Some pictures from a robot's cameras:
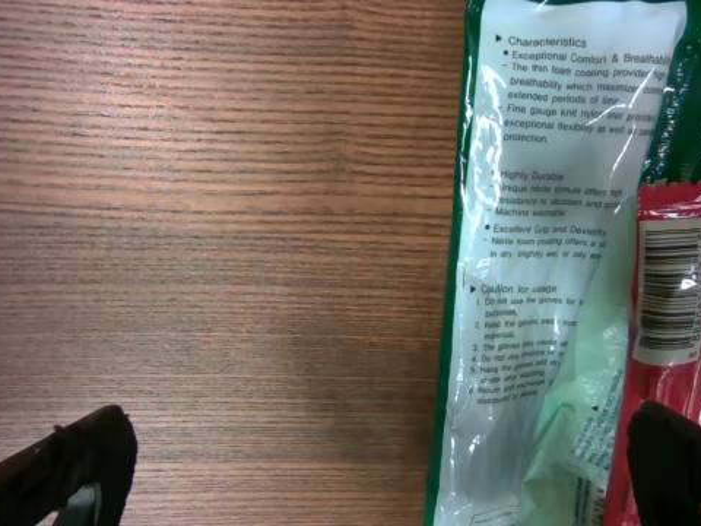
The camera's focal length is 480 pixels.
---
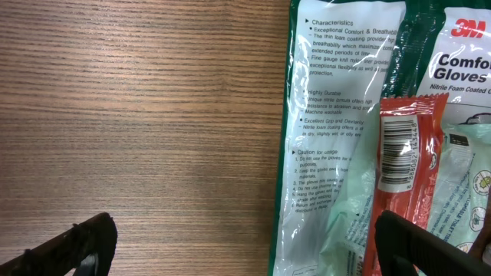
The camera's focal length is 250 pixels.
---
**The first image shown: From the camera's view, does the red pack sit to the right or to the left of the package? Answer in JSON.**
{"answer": "right"}

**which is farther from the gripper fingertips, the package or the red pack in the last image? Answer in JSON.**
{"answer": "package"}

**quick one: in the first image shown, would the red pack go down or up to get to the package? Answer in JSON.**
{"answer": "up"}

